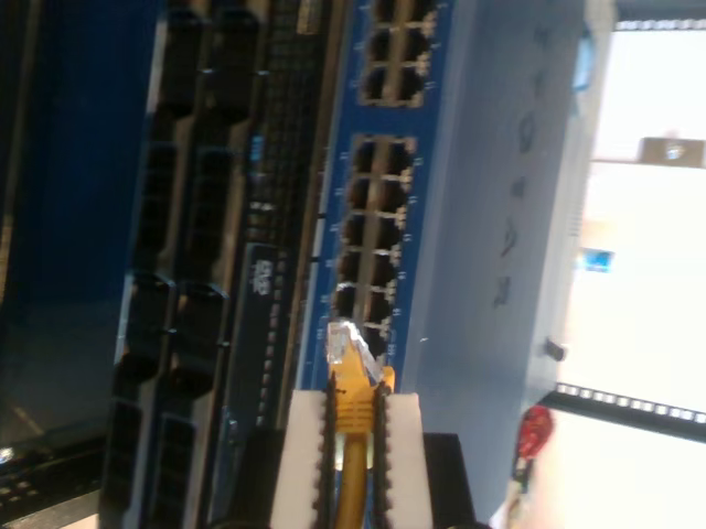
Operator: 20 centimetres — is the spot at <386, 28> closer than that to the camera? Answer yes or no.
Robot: no
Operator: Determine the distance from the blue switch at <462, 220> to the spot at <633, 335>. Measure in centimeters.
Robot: 388.4 centimetres
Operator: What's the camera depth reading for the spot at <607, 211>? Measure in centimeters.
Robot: 419.8 centimetres
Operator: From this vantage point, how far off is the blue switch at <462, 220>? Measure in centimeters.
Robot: 28.7 centimetres
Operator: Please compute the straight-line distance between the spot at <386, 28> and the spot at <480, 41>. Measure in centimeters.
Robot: 4.0 centimetres
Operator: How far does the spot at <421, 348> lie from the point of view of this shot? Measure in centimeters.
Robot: 26.6 centimetres
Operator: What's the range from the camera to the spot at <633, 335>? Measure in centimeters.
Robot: 384.1 centimetres
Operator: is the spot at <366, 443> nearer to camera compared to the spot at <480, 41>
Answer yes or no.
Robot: yes
